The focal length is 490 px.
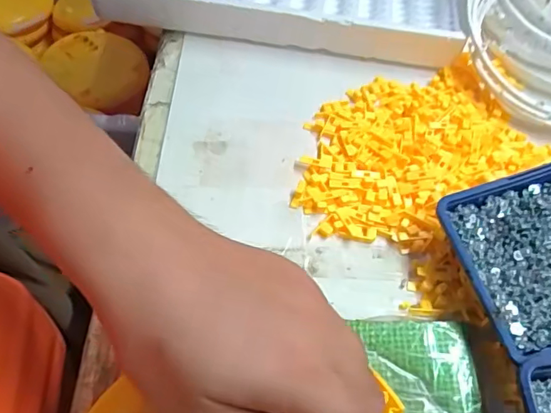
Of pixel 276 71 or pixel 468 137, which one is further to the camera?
pixel 276 71

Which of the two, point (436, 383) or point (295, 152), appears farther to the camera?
point (295, 152)

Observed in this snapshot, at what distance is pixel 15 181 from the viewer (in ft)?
0.768

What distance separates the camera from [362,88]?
43.3 cm

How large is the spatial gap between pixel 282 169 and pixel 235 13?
15.5 centimetres

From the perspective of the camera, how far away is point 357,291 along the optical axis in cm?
34.4

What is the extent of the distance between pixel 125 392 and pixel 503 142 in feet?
1.120

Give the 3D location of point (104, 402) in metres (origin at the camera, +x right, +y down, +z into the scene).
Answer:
(-0.087, 0.101, 0.263)

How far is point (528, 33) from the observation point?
45.6cm

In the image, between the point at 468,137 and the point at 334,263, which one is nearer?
the point at 334,263

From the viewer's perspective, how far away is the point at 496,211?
333mm

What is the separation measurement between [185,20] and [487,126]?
288 mm

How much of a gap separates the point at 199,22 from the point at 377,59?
16.9cm

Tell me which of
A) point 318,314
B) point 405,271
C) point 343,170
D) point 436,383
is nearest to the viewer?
point 318,314

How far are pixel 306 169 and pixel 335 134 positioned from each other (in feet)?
0.140

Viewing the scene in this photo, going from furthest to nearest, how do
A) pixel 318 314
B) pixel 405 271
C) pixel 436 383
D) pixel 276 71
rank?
pixel 276 71
pixel 405 271
pixel 436 383
pixel 318 314

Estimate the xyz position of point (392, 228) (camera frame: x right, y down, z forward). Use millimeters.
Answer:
(88, 16, 362)

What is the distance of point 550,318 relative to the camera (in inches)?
11.47

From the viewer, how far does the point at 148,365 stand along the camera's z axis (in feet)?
0.646

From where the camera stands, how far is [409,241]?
1.174ft

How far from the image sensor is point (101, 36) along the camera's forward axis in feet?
3.231

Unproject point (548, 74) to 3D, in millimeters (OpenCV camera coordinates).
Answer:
(266, -129, 457)

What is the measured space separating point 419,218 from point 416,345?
0.320 ft
